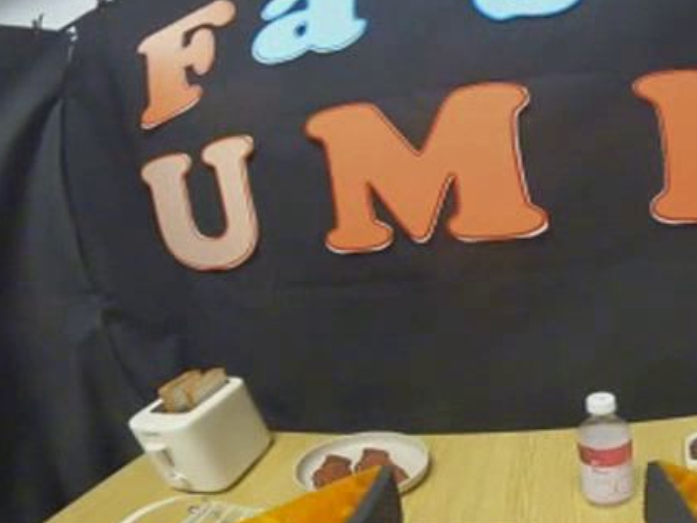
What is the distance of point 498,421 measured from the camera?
0.84 m

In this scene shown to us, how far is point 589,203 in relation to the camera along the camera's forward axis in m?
0.73

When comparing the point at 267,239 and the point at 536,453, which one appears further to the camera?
the point at 267,239

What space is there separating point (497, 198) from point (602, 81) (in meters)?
0.26

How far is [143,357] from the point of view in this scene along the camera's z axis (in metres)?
1.16

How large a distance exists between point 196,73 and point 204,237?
0.36m

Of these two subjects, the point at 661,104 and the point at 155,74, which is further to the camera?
the point at 155,74

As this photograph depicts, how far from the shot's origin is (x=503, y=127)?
0.76m

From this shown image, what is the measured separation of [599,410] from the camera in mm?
464

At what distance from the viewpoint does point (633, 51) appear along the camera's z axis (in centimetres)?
66.0

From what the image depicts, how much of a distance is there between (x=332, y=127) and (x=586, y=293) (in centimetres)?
50.5

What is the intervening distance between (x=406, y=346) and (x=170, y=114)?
0.69 meters

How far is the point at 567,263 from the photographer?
2.475 ft

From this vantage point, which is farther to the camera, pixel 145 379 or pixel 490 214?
pixel 145 379

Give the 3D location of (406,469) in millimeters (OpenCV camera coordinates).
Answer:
(68, 330, 696)

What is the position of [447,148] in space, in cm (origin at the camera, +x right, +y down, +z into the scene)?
(14.5, -19.8, 79.7)

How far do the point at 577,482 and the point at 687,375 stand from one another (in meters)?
0.31

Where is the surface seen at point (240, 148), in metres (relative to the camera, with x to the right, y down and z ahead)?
(-0.202, -0.228, 0.945)

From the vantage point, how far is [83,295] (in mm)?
1151

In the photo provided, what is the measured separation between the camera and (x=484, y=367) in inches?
32.66

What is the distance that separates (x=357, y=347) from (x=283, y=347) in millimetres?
153
